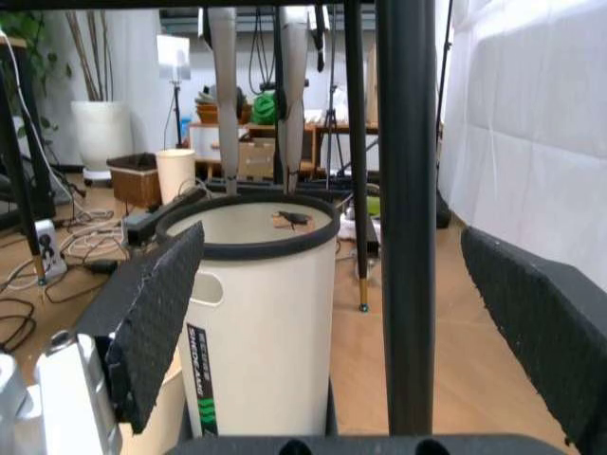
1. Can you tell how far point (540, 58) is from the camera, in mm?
Depth: 1015 millimetres.
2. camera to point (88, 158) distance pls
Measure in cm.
Roughly 236.6 centimetres.
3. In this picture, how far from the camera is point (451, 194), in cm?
About 178.0 centimetres.
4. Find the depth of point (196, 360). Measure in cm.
I'd say 33.3 centimetres.
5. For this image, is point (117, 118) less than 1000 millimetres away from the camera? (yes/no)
no
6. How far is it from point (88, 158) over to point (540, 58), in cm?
Close to 278.9 centimetres.
